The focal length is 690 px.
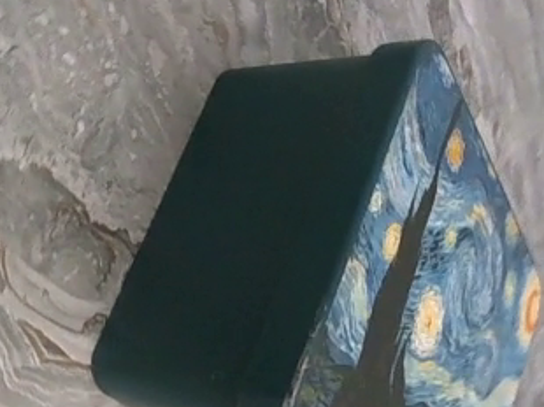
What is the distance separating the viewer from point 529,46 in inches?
20.68

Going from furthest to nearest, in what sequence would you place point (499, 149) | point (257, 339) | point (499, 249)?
point (499, 149) → point (499, 249) → point (257, 339)

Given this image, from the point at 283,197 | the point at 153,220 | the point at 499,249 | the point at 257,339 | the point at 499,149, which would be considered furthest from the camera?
the point at 499,149

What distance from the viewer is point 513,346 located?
0.962ft

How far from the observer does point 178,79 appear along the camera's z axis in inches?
9.15

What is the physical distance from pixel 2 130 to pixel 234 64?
3.96 inches

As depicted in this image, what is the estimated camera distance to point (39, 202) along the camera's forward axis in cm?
18.8

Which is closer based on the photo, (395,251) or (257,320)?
(257,320)

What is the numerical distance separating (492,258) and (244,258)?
0.114 metres

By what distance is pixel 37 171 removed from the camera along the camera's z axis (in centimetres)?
18.8

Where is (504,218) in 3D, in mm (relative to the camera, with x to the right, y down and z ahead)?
(87, 6, 272)

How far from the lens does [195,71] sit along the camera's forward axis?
0.239m

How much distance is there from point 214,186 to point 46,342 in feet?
0.230

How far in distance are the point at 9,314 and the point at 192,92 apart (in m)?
0.099

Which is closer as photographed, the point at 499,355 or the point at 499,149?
the point at 499,355

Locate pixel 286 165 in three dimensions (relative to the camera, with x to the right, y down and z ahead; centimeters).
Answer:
(0.4, -1.1, 20.5)

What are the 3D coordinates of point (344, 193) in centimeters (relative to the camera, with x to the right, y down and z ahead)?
(1.9, -0.2, 18.7)

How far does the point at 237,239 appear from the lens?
0.199 meters

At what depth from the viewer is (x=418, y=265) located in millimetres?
213

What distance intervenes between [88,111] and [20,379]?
80 mm

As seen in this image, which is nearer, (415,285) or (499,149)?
(415,285)

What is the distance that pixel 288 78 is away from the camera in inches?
8.92
